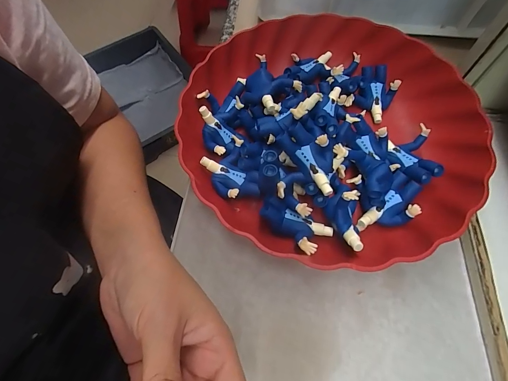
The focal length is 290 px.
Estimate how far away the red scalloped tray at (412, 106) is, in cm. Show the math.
Opposite edges: (177, 138), (493, 138)
Real size ≈ 27.9 cm
Apparent size = 493 − 177 = 316 px
Depth = focal length × real size / apparent size = 290 × 27.9 / 316 = 25.6 cm
